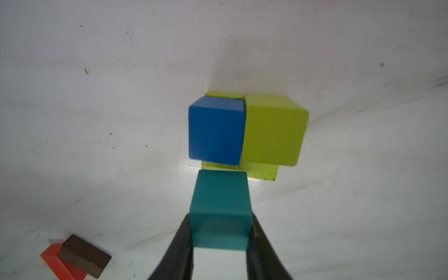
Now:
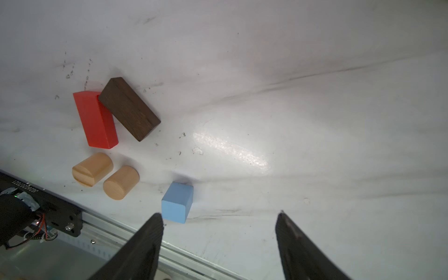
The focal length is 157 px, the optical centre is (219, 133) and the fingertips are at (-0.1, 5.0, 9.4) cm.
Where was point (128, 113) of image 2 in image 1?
[82, 263]
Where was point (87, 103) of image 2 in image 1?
[53, 260]
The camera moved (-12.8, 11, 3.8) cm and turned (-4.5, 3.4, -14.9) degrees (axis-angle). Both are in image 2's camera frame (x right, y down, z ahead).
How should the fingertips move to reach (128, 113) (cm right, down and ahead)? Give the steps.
Same point in image 1: (82, 263)
Lens distortion: small, but non-square pixels can throw off triangulation
Depth ~ 16.4 cm
Right of the camera = (x - centre x) * depth / focal length = (128 - 219) * 16.4 / 157 = -9.5 cm
Down from the camera = (y - centre y) * depth / focal length = (113 - 133) * 16.4 / 157 = -2.1 cm
From the fingertips = (right, down, depth) - fingertips = (-9.5, -2.1, 16.4) - (-0.1, 5.0, 9.4) = (-9.4, -7.1, 7.0) cm
Between the fingers? no
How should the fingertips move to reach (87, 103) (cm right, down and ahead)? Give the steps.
Same point in image 1: (53, 260)
Lens distortion: small, but non-square pixels can throw off triangulation
Depth ~ 16.9 cm
Right of the camera ~ -14.2 cm
Down from the camera ~ -3.0 cm
From the fingertips = (right, down, depth) - fingertips = (-14.2, -3.0, 16.9) - (-0.1, 5.0, 9.4) = (-14.1, -8.0, 7.5) cm
Between the fingers? no
